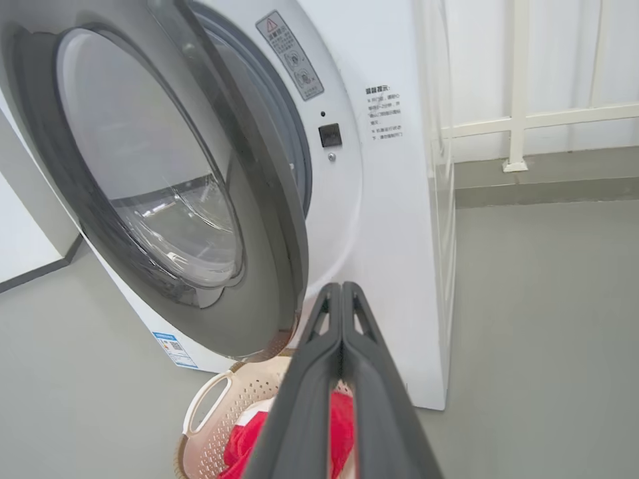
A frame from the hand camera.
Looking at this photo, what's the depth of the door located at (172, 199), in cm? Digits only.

49

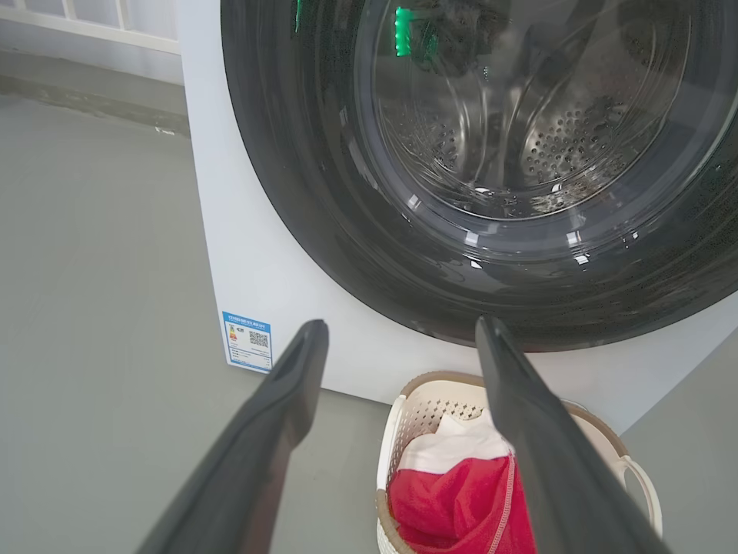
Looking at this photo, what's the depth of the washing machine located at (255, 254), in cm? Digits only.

44

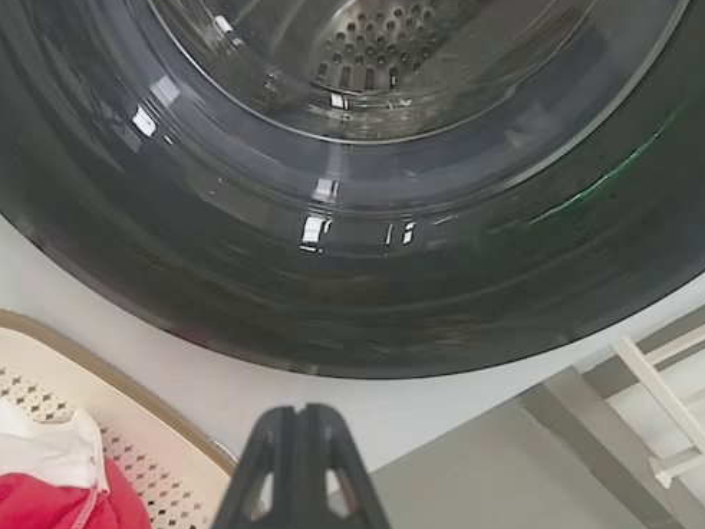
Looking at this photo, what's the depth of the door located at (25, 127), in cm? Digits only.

35

